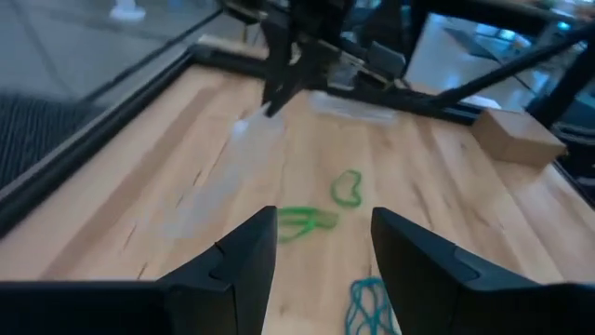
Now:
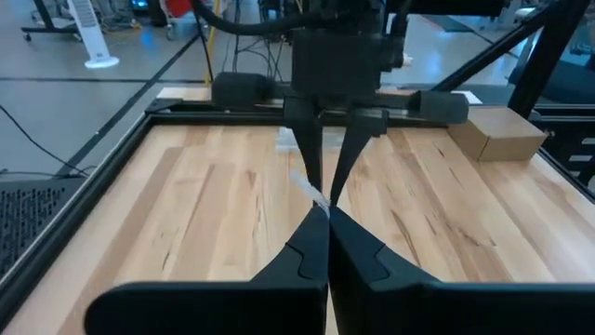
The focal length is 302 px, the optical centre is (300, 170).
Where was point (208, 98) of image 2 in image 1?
[245, 53]
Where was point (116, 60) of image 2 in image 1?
[143, 13]
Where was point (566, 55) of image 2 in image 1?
[584, 97]
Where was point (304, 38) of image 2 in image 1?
moved
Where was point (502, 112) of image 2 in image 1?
[524, 118]
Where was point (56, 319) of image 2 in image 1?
[92, 204]
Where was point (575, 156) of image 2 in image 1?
[584, 179]
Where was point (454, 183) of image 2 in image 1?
[471, 172]
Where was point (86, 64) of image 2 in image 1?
[113, 10]
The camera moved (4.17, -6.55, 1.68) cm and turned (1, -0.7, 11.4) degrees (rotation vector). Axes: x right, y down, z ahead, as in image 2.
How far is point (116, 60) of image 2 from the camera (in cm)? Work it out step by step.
Same point in image 1: (143, 13)
Lens distortion: small
Without the rotation = (143, 13) rotated by (-1, 0.7, -11.4) degrees = (122, 54)
Disparity in x = 122 - 116 = 6 px, too small to triangulate
Depth by eye ~ 306.6 cm
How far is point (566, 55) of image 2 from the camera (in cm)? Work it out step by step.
Same point in image 1: (584, 97)
Lens distortion: small
Without the rotation = (584, 97) rotated by (-1, 0.7, -11.4) degrees = (570, 46)
Disparity in y = 46 - 55 = -9 px, too small to triangulate
Depth by eye ~ 186.2 cm
